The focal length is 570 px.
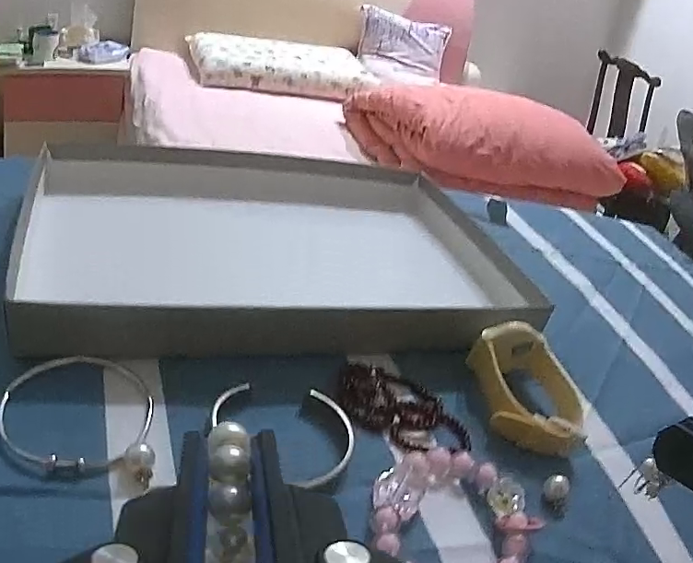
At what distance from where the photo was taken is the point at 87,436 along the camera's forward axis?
0.712 feet

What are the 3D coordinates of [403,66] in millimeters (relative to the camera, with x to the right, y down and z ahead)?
(265, -893, 2258)

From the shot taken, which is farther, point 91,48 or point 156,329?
point 91,48

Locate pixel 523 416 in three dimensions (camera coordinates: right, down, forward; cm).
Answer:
(9.5, 6.9, 28.2)

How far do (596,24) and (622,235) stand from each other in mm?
2772

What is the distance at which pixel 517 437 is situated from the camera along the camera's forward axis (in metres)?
0.28

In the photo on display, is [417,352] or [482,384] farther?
[417,352]

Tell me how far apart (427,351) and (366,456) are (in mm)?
98

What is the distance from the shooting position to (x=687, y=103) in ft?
7.96

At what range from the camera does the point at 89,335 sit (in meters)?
0.25

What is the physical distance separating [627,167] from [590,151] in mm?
978

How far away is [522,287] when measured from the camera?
1.272ft

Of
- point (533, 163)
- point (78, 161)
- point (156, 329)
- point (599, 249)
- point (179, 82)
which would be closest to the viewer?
point (156, 329)

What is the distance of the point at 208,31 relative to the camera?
2044 mm

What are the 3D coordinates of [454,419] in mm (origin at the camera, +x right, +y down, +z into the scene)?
(59, 72, 291)

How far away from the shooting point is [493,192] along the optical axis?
1422mm

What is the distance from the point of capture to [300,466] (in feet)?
0.79

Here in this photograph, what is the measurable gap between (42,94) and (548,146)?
1621 mm

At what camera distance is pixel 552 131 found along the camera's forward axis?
4.779ft

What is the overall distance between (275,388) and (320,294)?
0.10 meters

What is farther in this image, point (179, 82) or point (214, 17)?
point (214, 17)

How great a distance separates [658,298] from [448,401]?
0.36 meters

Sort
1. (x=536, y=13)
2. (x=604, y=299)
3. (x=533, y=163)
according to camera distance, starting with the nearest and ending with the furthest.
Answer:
(x=604, y=299)
(x=533, y=163)
(x=536, y=13)
